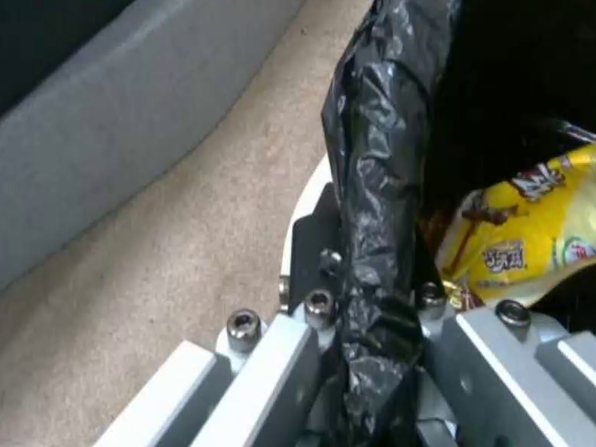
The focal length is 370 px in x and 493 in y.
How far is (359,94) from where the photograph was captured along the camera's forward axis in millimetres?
114

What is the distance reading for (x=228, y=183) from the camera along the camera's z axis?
1.747 ft

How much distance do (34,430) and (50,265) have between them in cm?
17.5

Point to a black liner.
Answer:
(384, 167)

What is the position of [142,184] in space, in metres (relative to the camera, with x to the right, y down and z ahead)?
(-0.228, -0.043, 0.540)

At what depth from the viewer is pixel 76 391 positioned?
0.413 meters

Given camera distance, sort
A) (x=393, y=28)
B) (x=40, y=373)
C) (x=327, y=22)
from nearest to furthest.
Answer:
(x=393, y=28) < (x=40, y=373) < (x=327, y=22)

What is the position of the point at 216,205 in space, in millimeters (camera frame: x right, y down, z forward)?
(-114, -18, 514)

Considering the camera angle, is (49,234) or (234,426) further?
(49,234)

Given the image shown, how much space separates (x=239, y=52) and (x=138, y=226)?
0.249 m

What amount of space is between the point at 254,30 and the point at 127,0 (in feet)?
0.673

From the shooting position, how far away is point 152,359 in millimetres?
418

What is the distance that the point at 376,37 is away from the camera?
11.2 cm

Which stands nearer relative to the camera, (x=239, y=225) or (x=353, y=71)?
(x=353, y=71)

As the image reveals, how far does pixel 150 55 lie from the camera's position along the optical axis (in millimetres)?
454

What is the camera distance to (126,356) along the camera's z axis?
1.397ft

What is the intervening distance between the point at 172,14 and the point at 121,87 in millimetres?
92

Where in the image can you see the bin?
(384, 143)

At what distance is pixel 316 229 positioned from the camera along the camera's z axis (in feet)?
0.459
